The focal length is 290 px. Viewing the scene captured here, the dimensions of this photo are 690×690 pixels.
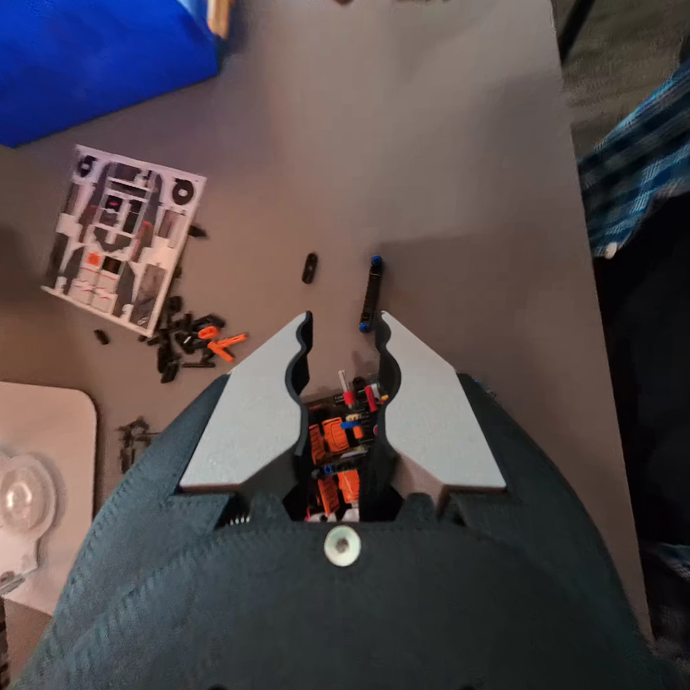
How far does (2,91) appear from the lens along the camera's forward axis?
246mm

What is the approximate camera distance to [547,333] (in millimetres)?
189

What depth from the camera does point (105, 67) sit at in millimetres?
234

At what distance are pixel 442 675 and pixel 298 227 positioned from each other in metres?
0.245

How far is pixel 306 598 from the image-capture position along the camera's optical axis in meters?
0.043

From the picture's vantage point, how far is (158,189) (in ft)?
0.875

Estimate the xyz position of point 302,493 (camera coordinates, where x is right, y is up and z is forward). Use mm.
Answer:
(-28, -100, 194)

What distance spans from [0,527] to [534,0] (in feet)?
2.156

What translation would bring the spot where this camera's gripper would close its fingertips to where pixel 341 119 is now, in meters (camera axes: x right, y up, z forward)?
(-0.003, 0.160, 0.074)

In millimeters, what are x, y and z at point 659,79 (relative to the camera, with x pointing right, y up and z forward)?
(869, 733, 799)

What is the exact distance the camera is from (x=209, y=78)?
0.840 ft

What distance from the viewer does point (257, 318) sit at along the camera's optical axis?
24.2cm

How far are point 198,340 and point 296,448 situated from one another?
8.67 inches

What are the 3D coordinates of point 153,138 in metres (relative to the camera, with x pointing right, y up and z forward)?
(-0.179, 0.193, 0.270)

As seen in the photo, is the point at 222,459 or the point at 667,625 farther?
the point at 667,625

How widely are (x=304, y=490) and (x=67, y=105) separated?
1.312 feet

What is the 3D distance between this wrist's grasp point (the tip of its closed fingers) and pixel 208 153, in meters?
0.220

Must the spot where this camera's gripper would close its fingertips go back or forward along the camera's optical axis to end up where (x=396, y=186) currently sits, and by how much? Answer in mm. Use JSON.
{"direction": "forward", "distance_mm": 63}

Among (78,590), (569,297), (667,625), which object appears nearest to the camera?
(78,590)

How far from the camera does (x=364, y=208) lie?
0.220 metres

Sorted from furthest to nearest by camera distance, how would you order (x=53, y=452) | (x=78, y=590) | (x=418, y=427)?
(x=53, y=452) > (x=418, y=427) > (x=78, y=590)

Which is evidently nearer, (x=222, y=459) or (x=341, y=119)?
(x=222, y=459)

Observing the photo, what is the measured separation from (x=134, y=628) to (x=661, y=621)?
35.5 centimetres

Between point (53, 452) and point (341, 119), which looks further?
point (53, 452)

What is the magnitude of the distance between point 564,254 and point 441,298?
8.0 centimetres

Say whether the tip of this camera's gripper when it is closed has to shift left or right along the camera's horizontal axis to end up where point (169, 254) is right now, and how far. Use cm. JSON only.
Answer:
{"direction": "left", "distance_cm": 15.7}

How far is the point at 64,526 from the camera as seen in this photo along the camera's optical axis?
0.942 ft
